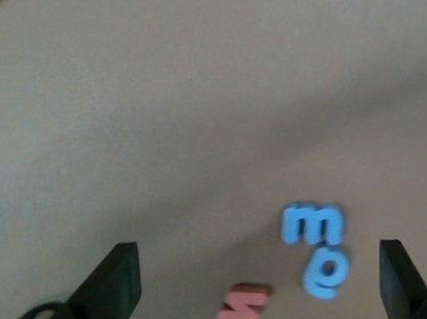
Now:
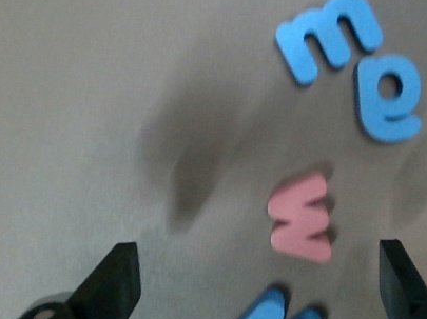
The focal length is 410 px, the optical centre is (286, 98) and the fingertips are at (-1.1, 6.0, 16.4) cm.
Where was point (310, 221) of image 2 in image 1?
[245, 315]
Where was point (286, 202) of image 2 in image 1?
[238, 298]
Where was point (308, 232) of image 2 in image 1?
out of view
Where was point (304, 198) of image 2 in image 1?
[249, 301]
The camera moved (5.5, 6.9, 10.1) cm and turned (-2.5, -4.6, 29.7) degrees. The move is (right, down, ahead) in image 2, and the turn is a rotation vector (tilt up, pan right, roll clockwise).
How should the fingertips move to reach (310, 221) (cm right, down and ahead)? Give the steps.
In image 1: (245, 315)
Lens distortion: small
Corrected for the turn = (245, 315) rotated by (2.5, 4.6, -29.7) degrees = (384, 278)
Parallax in x = 384 - 310 = 74 px
Pixels from centre = 384 - 286 = 98 px
Depth = (focal length * move right - pixels from centre * move ahead) / parallax = (410 * 5.5 - 98 * 10.1) / 74 = (2255 - 989.8) / 74 = 1265.2 / 74 = 17.1 cm
Right of the camera = (x - centre x) * depth / focal length = (310 - 286) * 17.1 / 410 = 1.0 cm
Down from the camera = (y - centre y) * depth / focal length = (221 - 98) * 17.1 / 410 = 5.1 cm
From the fingertips = (right, down, depth) - fingertips = (1.0, 5.1, 17.1) - (-1.1, 6.0, 16.4) = (2.1, -0.9, 0.7) cm
Between the fingers? maybe
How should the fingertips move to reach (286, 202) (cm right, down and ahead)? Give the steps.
In image 1: (238, 298)
Lens distortion: small
Corrected for the turn = (238, 298) rotated by (2.5, 4.6, -29.7) degrees = (369, 267)
Parallax in x = 369 - 286 = 83 px
Pixels from centre = 369 - 286 = 83 px
Depth = (focal length * move right - pixels from centre * move ahead) / parallax = (410 * 5.5 - 83 * 10.1) / 83 = (2255 - 838.3) / 83 = 1416.7 / 83 = 17.1 cm
Right of the camera = (x - centre x) * depth / focal length = (286 - 286) * 17.1 / 410 = 0.0 cm
Down from the camera = (y - centre y) * depth / focal length = (202 - 98) * 17.1 / 410 = 4.3 cm
From the fingertips = (right, down, depth) - fingertips = (0.0, 4.3, 17.1) - (-1.1, 6.0, 16.4) = (1.1, -1.7, 0.7) cm
Between the fingers? maybe
